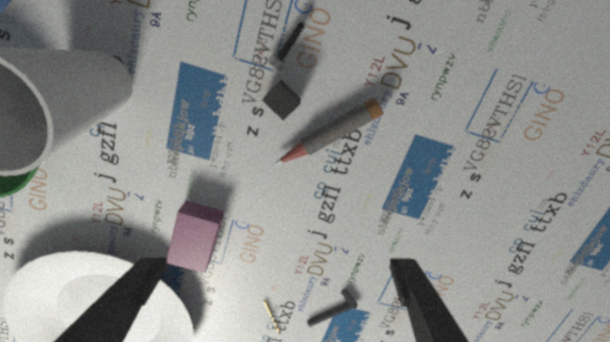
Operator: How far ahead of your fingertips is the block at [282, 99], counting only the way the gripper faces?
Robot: 18.3 centimetres.
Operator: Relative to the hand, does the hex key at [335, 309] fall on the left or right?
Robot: Right.
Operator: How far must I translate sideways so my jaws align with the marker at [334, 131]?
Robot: Right by 3.0 centimetres.
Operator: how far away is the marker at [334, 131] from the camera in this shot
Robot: 29.1 centimetres.
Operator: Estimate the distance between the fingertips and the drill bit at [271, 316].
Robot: 32.7 centimetres.
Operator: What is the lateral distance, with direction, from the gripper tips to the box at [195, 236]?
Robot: Left by 10.7 centimetres.
